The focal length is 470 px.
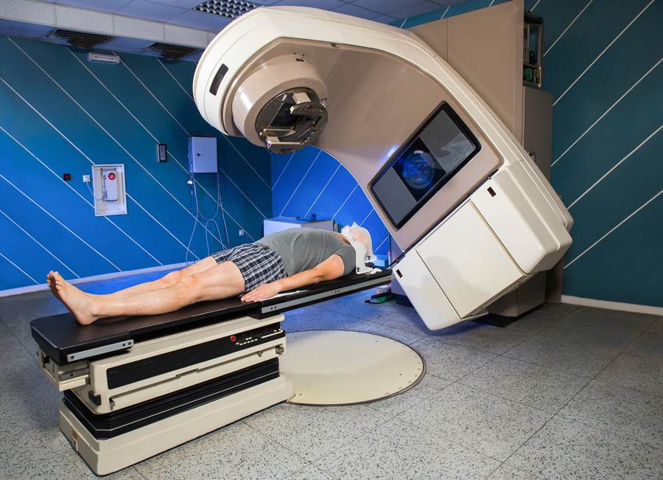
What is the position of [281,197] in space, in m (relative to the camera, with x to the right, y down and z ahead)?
(-0.63, -0.53, 5.95)

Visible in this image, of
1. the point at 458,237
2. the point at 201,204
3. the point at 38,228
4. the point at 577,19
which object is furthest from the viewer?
the point at 201,204

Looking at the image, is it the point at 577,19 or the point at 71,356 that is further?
the point at 577,19

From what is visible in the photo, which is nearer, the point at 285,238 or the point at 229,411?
the point at 229,411

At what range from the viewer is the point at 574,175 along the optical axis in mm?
3553

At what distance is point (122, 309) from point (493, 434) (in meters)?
1.55

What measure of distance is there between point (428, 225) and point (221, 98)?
4.38 ft

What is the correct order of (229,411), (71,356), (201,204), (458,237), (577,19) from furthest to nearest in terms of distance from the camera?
(201,204)
(577,19)
(458,237)
(229,411)
(71,356)

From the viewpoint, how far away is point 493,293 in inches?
93.2

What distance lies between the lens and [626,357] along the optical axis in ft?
8.47

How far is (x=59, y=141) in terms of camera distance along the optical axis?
4465 mm

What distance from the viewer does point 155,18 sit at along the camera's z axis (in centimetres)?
421

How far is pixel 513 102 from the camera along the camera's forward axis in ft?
9.04

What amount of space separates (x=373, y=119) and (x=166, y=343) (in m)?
1.60

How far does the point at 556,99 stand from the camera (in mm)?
3582

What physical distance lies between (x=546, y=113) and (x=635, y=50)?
26.3 inches

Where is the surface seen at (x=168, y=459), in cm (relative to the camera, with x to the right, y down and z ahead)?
(-61, 82, 175)

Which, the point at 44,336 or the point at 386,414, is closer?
the point at 44,336

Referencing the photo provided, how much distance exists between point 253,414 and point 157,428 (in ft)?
1.39

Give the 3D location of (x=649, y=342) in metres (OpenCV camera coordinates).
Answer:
(1.87, 0.60, 2.78)

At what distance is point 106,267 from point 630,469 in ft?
15.2

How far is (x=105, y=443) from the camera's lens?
1673 millimetres

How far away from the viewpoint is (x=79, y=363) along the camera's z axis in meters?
1.65
